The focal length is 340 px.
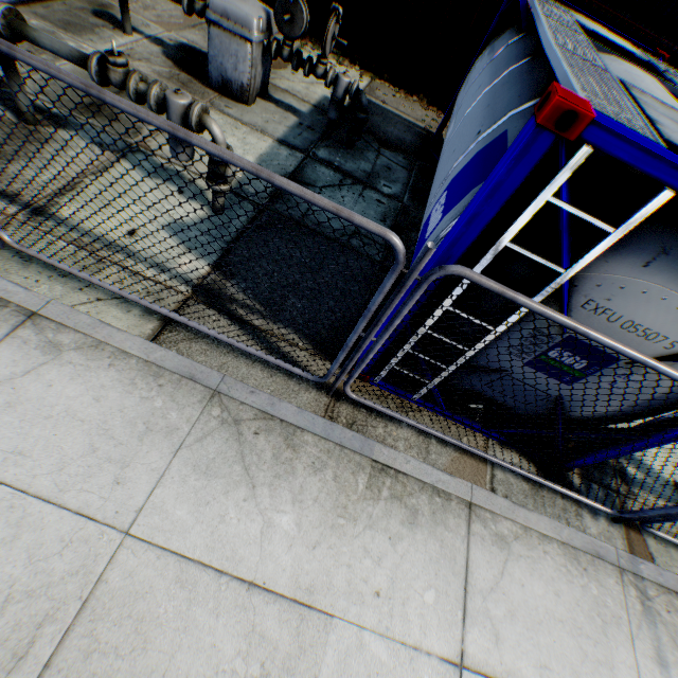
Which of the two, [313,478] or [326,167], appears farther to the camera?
[326,167]

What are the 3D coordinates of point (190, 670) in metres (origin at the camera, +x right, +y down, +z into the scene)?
(-1.03, 2.29, 2.34)

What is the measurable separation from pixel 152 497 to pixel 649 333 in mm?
4057

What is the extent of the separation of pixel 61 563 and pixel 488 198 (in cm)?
382

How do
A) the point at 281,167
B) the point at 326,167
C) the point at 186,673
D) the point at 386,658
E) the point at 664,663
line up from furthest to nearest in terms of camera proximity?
the point at 326,167
the point at 281,167
the point at 664,663
the point at 386,658
the point at 186,673

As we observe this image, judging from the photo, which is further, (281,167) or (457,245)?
(281,167)

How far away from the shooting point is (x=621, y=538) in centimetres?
397

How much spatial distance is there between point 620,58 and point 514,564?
5.71 meters

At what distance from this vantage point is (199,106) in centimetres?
374

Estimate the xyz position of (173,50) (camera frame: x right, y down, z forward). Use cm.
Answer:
(-336, -585, 687)

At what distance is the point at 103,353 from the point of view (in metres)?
3.29

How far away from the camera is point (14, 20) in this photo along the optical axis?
3656 millimetres

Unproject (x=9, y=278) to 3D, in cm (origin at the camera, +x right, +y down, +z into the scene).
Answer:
(-331, -61, 340)

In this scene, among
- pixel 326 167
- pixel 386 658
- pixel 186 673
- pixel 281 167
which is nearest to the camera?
pixel 186 673

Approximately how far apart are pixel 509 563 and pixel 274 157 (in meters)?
6.65

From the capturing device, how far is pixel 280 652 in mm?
2533

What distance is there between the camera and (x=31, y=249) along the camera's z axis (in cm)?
343

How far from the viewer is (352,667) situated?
8.56ft

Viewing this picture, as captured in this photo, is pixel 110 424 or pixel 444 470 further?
pixel 444 470

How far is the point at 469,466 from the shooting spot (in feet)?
12.7

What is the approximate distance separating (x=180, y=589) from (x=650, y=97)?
5556mm

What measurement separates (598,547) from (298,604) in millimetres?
3431

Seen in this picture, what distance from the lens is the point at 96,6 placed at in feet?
22.5
